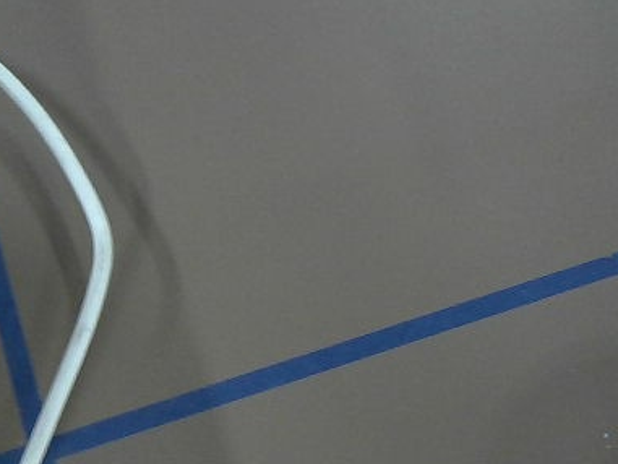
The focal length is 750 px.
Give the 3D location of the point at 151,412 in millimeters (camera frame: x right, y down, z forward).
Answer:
(-68, 78, 325)

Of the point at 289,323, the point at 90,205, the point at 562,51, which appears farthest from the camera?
the point at 562,51

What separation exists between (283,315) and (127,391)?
0.246 ft

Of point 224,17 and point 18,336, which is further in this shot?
point 224,17

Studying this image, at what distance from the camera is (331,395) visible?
0.332m

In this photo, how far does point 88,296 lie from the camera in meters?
0.307

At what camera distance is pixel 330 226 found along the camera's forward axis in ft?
1.126

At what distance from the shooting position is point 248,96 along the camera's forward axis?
0.350 m

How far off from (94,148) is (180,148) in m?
0.038

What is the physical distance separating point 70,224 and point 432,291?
0.541 feet

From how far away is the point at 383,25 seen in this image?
1.183 ft

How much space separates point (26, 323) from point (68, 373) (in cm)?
3.9

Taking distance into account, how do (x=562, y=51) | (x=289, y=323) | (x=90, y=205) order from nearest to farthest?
(x=90, y=205), (x=289, y=323), (x=562, y=51)

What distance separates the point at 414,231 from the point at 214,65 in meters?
0.120

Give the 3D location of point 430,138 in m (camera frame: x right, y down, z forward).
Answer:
(0.057, -0.044, 0.353)

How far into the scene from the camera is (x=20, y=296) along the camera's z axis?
33.0 cm

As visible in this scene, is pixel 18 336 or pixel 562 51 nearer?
pixel 18 336

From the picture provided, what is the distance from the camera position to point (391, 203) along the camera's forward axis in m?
0.347

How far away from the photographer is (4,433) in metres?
0.321

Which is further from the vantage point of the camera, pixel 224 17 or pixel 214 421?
pixel 224 17

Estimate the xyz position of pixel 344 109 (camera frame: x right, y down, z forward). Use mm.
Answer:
(17, -57, 352)

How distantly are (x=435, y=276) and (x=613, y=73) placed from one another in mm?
134

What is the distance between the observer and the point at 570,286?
0.346 meters
